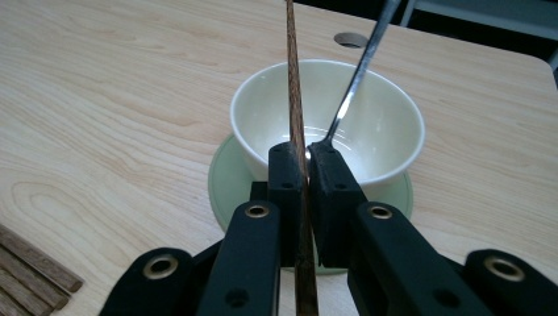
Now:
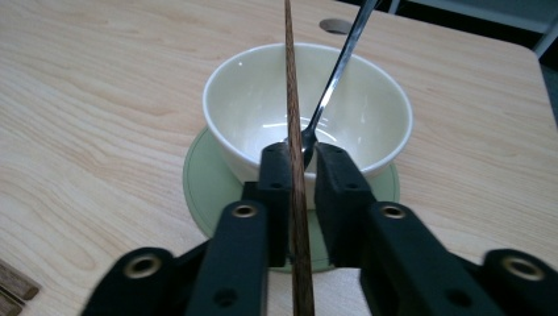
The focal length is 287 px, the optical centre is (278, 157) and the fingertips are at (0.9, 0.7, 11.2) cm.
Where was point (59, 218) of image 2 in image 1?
[97, 220]
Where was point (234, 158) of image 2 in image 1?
[260, 165]
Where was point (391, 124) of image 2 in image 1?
[404, 135]
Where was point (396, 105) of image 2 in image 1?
[409, 117]
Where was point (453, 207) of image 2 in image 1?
[465, 215]
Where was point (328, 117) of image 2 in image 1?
[345, 129]
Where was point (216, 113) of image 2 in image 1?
[241, 124]
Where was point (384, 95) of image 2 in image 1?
[397, 107]
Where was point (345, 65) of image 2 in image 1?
[360, 80]
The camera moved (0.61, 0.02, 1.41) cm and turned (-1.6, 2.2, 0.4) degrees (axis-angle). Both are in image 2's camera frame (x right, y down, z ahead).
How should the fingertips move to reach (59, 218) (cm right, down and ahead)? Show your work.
Match in image 1: (97, 220)
Lens distortion: small
Without the rotation = (97, 220) rotated by (1.6, -2.2, -0.4) degrees = (83, 214)
Shift in x = 83 - 59 = 24 px
Pixels from centre = 83 - 278 = -195 px
Depth = (focal length · move right - pixels from centre · move ahead) / shift = (287 · 0.61 - (-195) · 1.41) / 24 = (175.07 - (-274.95)) / 24 = 450.02 / 24 = 18.8 cm
Right of the camera ≈ -14.5 cm
Down from the camera ≈ 4.0 cm
From the fingertips = (right, down, depth) - fingertips = (-14.5, 4.0, 18.8) - (0.9, 0.7, 11.2) = (-15.4, 3.3, 7.6) cm
Would closing now pinch that exact spot? no
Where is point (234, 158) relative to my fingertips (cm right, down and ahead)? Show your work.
Match in image 1: (260, 165)
Lens distortion: small
Without the rotation = (260, 165) rotated by (1.6, -2.2, -0.4) degrees = (249, 157)
Shift in x = 249 - 234 = 15 px
Pixels from centre = 249 - 278 = -29 px
Depth = (focal length · move right - pixels from centre · move ahead) / shift = (287 · 0.61 - (-29) · 1.41) / 15 = (175.07 - (-40.89)) / 15 = 215.96 / 15 = 14.4 cm
Right of the camera = (x - centre x) · depth / focal length = (234 - 278) · 14.4 / 287 = -2.2 cm
Down from the camera = (y - centre y) · depth / focal length = (158 - 157) · 14.4 / 287 = 0.1 cm
From the fingertips = (right, down, depth) - fingertips = (-2.2, 0.1, 14.4) - (0.9, 0.7, 11.2) = (-3.1, -0.6, 3.2) cm
Would closing now pinch that exact spot? no
